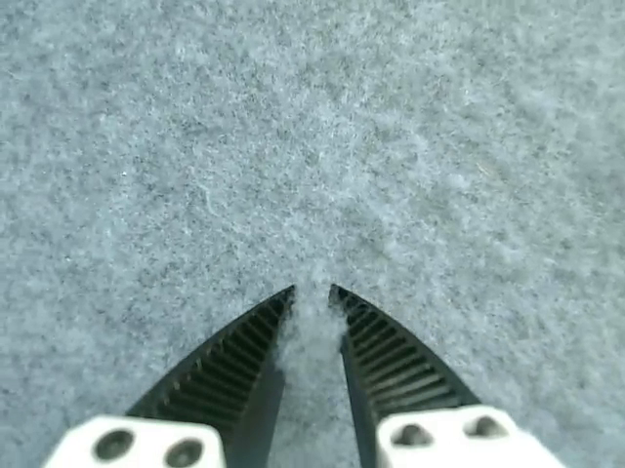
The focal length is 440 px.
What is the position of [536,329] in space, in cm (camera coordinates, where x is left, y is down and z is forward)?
(-6.5, 2.8, 12.8)

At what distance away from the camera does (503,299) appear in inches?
5.07

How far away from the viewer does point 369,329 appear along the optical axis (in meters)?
0.111

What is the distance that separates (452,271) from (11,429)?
0.456 ft

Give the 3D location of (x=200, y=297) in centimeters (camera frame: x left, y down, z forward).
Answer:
(3.3, 2.0, 13.2)

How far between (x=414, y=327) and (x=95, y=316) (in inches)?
3.73

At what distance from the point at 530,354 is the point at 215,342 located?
89mm

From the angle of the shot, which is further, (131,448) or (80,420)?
(80,420)

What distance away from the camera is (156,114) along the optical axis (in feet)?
0.447

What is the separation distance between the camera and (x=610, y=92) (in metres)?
0.133

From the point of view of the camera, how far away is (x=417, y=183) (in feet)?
0.433

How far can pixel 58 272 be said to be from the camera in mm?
133

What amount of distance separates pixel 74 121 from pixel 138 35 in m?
0.033

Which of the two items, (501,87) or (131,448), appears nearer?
(131,448)

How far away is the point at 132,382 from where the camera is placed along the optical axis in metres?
0.130

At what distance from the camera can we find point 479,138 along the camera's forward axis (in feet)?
0.435

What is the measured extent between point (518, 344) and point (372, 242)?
0.167 ft

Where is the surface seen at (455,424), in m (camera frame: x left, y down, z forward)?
(-0.024, 0.033, 0.076)

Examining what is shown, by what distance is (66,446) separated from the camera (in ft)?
0.232

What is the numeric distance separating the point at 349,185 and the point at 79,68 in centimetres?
9.2
